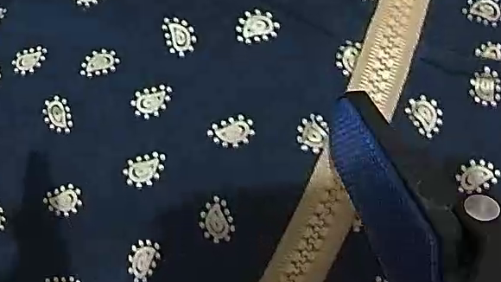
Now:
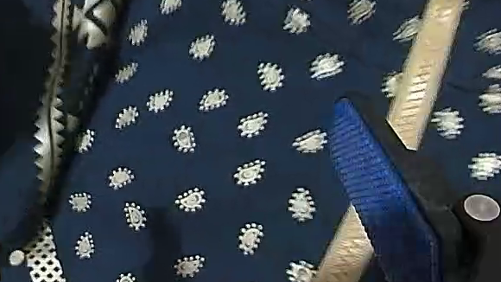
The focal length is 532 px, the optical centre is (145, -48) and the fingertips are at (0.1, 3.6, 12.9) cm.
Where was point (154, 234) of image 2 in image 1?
[15, 241]
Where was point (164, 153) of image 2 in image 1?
[31, 132]
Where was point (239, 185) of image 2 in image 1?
[130, 185]
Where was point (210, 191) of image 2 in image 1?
[90, 190]
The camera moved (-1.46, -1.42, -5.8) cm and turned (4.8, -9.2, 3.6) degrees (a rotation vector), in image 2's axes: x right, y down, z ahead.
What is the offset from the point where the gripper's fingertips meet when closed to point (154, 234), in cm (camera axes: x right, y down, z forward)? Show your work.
Match in image 1: (15, 241)
Lens distortion: significant, but it mostly cancels in the depth
Without the rotation = (15, 241) rotated by (-4.8, 9.2, -3.6) degrees = (119, 299)
Disparity in y = 299 - 234 = 65 px
Pixels from centre = 299 - (-48) = 347 px
Depth = (focal length × move down - pixels from centre × move ahead) / disparity = (532 × (-1.42) - 347 × (-5.8)) / 65 = (-755.44 - (-2012.6)) / 65 = 1257.16 / 65 = 19.3 cm
Right of the camera ≈ 0.3 cm
Down from the camera ≈ 11.3 cm
From the fingertips = (right, down, depth) - fingertips = (0.3, 11.3, 19.3) - (0.1, 3.6, 12.9) = (0.2, 7.7, 6.4) cm
Between the fingers? no
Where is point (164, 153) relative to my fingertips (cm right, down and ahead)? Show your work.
Match in image 1: (31, 132)
Lens distortion: too large to triangulate
Depth ≈ 21.2 cm
Right of the camera ≈ 0.8 cm
Down from the camera ≈ 8.4 cm
From the fingertips = (right, down, depth) - fingertips = (0.8, 8.4, 21.2) - (0.1, 3.6, 12.9) = (0.7, 4.8, 8.3) cm
Between the fingers? no
